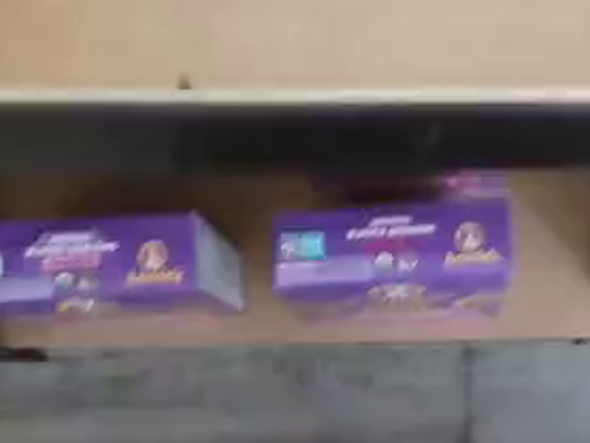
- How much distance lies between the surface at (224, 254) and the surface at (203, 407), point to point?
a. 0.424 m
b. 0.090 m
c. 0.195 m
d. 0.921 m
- c
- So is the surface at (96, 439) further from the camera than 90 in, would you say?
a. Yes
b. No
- b
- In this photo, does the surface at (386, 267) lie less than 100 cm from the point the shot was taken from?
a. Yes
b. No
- a
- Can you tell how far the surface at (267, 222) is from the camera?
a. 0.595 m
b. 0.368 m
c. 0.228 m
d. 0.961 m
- d
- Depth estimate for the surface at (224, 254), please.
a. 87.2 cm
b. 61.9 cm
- a
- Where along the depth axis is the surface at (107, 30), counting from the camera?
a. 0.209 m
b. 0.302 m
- b
